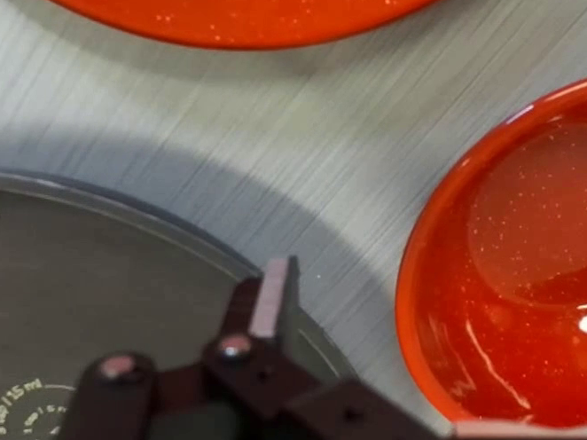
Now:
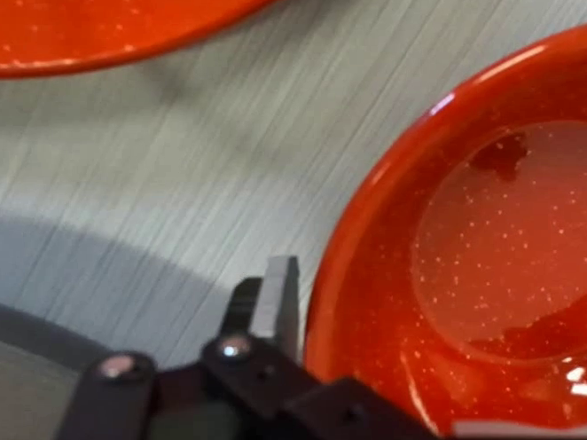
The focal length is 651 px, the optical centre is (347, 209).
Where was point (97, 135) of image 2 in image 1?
[250, 93]
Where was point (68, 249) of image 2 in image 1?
[212, 176]
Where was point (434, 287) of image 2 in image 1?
[483, 240]
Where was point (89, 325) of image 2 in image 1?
[217, 236]
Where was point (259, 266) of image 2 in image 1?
[354, 207]
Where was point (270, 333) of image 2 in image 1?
on the gripper
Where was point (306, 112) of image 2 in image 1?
[409, 94]
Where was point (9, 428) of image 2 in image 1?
[144, 307]
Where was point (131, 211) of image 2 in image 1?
[265, 153]
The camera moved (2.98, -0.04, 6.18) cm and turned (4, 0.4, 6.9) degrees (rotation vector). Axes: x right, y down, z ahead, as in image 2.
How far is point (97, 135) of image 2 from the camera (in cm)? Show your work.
Match in image 1: (250, 93)
Lens distortion: small
With the camera's turn undone = (250, 93) rotated by (-4, -0.4, -6.9) degrees = (236, 152)
Parallax in x = 236 − 97 = 139 px
Pixels from centre = 236 − 347 = -111 px
Depth = (focal length × move right − pixels from centre × move ahead) ÷ parallax = (651 × 2.98 − (-111) × 6.18) ÷ 139 = (1939.98 − (-685.98)) ÷ 139 = 2625.96 ÷ 139 = 18.9 cm
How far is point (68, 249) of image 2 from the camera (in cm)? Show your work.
Match in image 1: (212, 176)
Lens distortion: small
With the camera's turn undone = (212, 176) rotated by (-4, -0.4, -6.9) degrees = (207, 238)
Parallax in x = 207 − 68 = 139 px
Pixels from centre = 207 − 347 = -140 px
Depth = (focal length × move right − pixels from centre × move ahead) ÷ parallax = (651 × 2.98 − (-140) × 6.18) ÷ 139 = (1939.98 − (-865.2)) ÷ 139 = 2805.18 ÷ 139 = 20.2 cm
